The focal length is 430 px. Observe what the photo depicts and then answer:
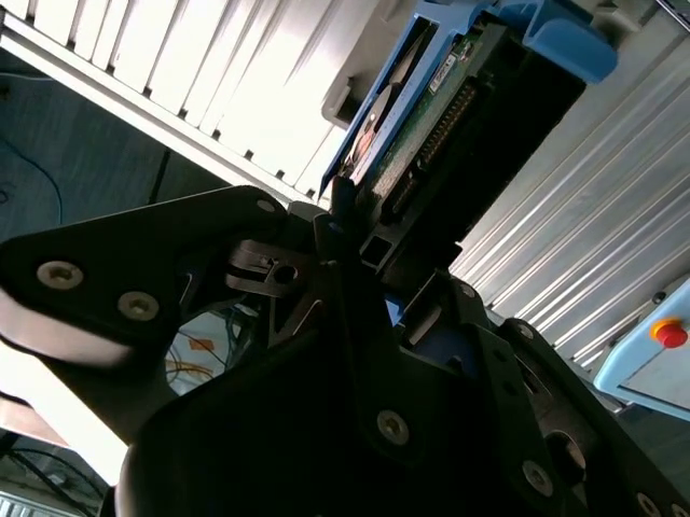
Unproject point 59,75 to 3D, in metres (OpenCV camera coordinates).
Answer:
(-0.289, -0.184, 0.429)

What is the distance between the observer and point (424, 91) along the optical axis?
0.149 meters

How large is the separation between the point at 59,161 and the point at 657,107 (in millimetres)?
1526

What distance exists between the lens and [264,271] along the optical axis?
4.34 inches

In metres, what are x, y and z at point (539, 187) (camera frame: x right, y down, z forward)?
(0.216, -0.076, 0.470)

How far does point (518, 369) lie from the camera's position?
0.095m

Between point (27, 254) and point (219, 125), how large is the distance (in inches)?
16.33

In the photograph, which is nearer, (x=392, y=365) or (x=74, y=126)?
(x=392, y=365)

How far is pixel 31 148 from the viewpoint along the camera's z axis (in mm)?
1320

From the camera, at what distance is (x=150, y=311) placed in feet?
0.242

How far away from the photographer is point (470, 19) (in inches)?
5.11

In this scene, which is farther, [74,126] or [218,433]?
[74,126]

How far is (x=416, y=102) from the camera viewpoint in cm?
15.2

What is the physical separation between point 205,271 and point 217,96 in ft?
1.277

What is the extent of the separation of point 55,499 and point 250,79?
0.978 metres

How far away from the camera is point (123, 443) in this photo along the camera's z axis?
0.063m

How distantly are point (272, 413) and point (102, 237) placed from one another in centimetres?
4.8

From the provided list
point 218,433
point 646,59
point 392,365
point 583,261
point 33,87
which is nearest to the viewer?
point 218,433

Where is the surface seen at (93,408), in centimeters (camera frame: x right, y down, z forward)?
(-3.9, 2.4, 6.6)

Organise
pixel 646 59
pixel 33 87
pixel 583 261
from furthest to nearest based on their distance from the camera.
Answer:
pixel 33 87
pixel 583 261
pixel 646 59

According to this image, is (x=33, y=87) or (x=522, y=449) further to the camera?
(x=33, y=87)

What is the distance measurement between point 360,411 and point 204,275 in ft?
0.172

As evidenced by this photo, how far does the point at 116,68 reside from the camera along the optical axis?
42.5 centimetres
